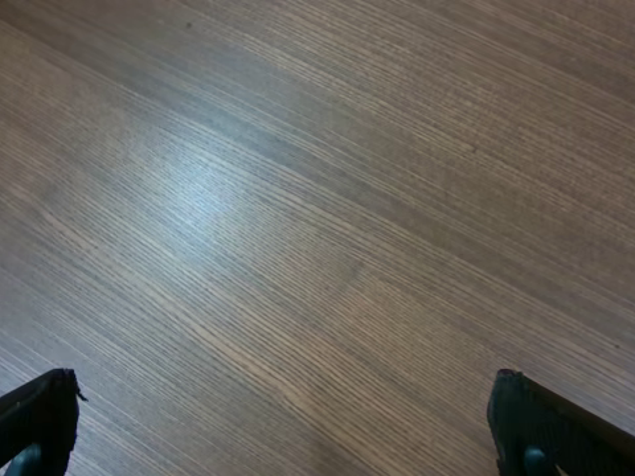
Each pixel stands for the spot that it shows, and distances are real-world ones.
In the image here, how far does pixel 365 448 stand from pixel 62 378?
21.6 cm

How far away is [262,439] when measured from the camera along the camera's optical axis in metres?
0.261

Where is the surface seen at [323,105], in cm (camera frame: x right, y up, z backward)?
(0.4, 9.0, -29.3)

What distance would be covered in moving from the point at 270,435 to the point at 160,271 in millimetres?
125

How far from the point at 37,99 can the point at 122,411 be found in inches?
8.97

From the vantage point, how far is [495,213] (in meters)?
0.280

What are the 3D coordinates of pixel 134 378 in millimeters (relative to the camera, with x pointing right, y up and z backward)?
(-118, -90, -267)

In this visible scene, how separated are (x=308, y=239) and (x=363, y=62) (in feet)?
0.420

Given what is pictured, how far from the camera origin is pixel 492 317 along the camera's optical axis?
0.889 ft

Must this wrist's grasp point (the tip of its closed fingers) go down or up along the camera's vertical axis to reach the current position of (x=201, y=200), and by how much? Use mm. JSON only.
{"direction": "up", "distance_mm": 59}

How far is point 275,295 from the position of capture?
10.79 inches

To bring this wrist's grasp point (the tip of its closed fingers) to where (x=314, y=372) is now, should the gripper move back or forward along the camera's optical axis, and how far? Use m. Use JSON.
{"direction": "forward", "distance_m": 0.172}

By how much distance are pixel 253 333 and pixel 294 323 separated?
27 mm

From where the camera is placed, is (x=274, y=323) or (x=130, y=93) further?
(x=130, y=93)

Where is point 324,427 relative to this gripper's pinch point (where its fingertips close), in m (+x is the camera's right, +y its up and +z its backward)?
(0.012, -0.082, -0.167)

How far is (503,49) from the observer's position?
296 mm

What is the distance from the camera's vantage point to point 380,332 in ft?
0.886

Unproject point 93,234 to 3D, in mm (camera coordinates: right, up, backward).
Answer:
(-152, 2, -281)

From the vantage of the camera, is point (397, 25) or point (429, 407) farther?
point (397, 25)

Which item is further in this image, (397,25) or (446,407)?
(397,25)

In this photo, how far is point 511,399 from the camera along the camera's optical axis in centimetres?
8.9

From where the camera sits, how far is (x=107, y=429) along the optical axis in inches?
10.34

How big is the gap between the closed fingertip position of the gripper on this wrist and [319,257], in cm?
18.4

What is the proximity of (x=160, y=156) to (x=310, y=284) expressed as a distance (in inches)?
5.30

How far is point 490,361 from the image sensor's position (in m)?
0.267
